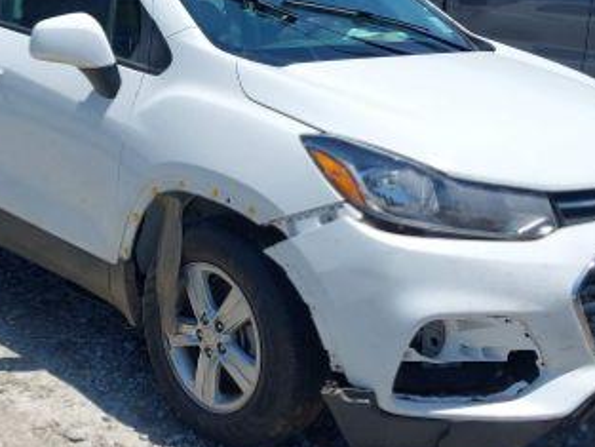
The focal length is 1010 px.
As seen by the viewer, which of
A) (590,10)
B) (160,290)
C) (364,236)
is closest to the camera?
(364,236)

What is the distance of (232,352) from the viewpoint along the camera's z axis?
131 inches

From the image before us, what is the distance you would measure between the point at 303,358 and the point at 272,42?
119 centimetres

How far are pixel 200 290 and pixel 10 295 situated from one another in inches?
68.8

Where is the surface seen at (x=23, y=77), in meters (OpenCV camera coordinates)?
(-1.11, -0.59, 3.97)

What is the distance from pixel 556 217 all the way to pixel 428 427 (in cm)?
71

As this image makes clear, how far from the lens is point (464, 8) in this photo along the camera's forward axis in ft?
23.0

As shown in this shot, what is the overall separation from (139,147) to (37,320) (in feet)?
4.66

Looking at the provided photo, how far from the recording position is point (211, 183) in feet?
10.6

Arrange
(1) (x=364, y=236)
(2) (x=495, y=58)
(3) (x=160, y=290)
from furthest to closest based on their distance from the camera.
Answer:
1. (2) (x=495, y=58)
2. (3) (x=160, y=290)
3. (1) (x=364, y=236)

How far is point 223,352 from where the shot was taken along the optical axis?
3360mm

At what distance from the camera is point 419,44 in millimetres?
4098

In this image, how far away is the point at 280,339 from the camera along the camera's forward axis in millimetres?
3122

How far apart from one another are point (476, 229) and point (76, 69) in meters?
1.67

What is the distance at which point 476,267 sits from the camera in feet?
9.55

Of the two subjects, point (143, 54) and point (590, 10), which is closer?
point (143, 54)

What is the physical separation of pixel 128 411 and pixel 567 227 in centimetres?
173

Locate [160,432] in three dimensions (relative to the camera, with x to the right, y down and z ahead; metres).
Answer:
(-0.49, 0.75, 3.63)

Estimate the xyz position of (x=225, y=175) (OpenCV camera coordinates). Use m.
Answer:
(-0.23, -0.15, 3.19)

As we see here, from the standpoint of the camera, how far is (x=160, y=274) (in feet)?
11.5

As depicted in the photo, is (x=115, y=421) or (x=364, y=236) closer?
(x=364, y=236)

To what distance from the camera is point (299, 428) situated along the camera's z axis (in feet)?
10.8

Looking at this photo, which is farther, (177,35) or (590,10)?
(590,10)
